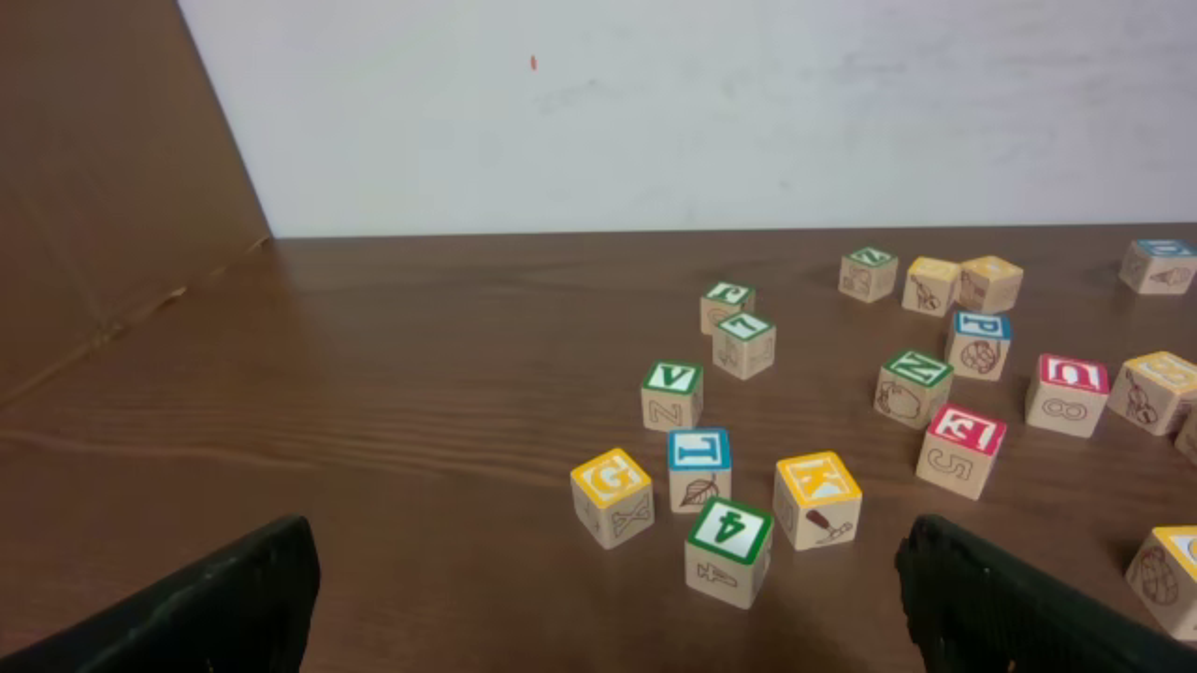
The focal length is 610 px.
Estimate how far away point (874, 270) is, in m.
0.447
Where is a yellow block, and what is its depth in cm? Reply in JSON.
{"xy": [820, 483], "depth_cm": 27.6}
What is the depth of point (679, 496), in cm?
30.1
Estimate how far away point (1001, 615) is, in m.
0.072
